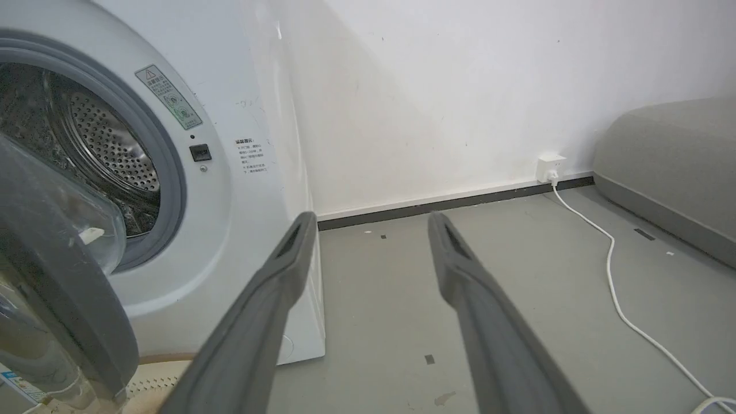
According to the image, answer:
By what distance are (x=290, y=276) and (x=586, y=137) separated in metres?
1.300

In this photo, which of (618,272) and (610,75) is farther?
(610,75)

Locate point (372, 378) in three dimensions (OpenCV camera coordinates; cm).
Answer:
(1.3, 35.2, 56.6)

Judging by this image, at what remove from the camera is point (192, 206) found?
16.05 inches

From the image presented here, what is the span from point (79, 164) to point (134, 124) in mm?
509

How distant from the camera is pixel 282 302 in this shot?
0.078m

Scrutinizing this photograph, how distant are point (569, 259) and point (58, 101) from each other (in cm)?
137.4

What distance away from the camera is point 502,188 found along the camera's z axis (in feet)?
3.510

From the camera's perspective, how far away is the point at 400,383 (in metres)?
0.552

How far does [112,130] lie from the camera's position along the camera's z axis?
67.6cm

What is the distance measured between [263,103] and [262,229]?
18.2cm

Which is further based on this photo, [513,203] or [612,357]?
[513,203]

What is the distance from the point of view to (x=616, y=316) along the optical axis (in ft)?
2.050

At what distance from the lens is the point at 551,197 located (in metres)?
1.089

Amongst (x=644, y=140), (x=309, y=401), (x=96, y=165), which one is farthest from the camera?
(x=644, y=140)

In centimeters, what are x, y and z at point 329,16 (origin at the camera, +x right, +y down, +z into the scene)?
(-9.5, -49.0, 72.3)

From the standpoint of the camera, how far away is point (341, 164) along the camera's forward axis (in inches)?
36.36

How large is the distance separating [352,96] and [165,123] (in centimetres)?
56.6

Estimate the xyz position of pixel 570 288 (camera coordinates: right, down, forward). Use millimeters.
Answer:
(525, 216, 707)

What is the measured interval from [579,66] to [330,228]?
1.001 meters

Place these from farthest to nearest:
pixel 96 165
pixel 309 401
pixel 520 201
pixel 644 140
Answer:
pixel 520 201 → pixel 644 140 → pixel 96 165 → pixel 309 401

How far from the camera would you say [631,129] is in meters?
0.886

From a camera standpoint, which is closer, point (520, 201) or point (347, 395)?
point (347, 395)
